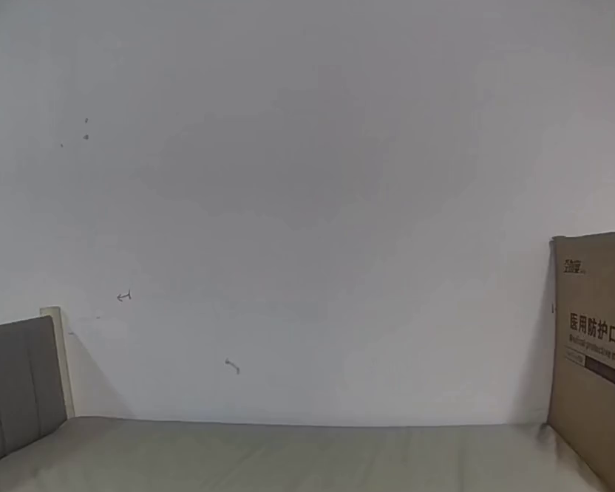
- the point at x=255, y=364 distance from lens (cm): 114.6
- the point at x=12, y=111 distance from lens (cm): 128.5
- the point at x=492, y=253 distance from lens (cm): 110.6
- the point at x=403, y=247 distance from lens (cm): 113.0
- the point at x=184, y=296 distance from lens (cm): 117.8
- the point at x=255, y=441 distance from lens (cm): 97.3
